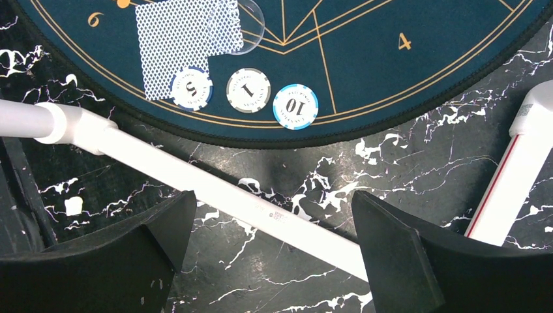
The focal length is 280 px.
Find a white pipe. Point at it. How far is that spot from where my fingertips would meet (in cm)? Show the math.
Where the fingertips would meet: pixel (273, 195), depth ≈ 14.9 cm
White pipe: pixel (25, 119), depth ≈ 20.0 cm
Forward = object depth − fingertip depth = 20.0 − 14.9 = 5.1 cm
Right of the fingertips ≈ -17.8 cm
Down from the fingertips ≈ -4.8 cm
Straight-line distance = √(forward² + right² + down²) = √(5.1² + (-17.8)² + (-4.8)²) = 19.1 cm
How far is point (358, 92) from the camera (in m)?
0.248
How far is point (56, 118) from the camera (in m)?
0.222
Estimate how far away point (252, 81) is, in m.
0.252
